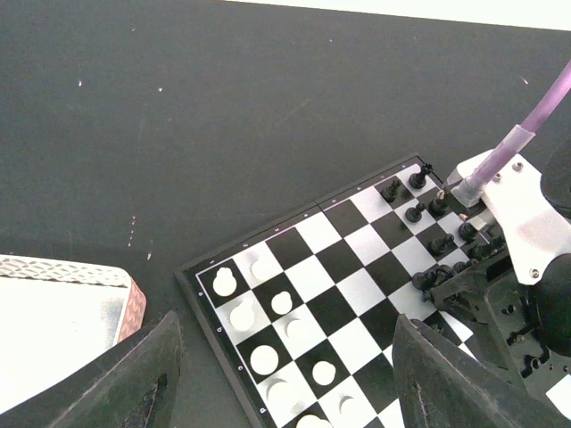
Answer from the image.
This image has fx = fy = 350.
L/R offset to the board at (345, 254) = 4.9 cm to the right.
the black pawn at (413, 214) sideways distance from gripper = 11.6 cm to the right.
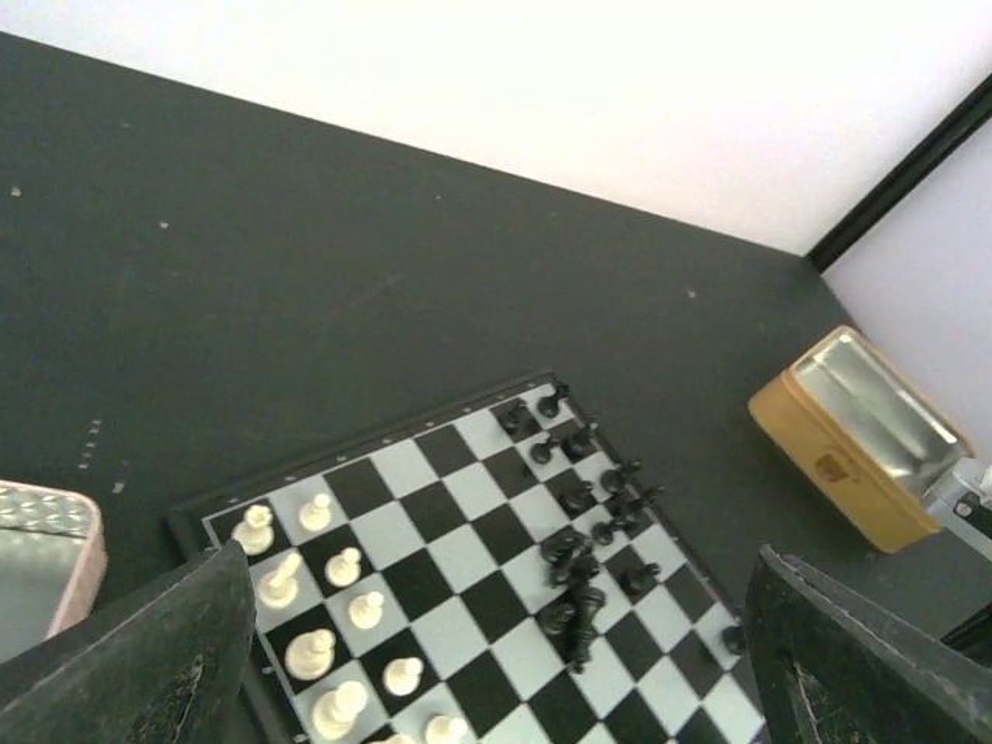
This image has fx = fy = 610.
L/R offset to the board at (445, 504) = 3.5 cm to the left.
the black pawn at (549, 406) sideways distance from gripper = 3.1 cm to the right.
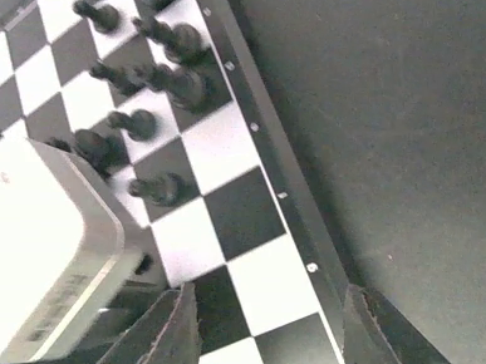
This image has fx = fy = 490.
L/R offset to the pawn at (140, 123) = 6.0 cm to the left.
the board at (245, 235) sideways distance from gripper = 0.9 cm to the left.
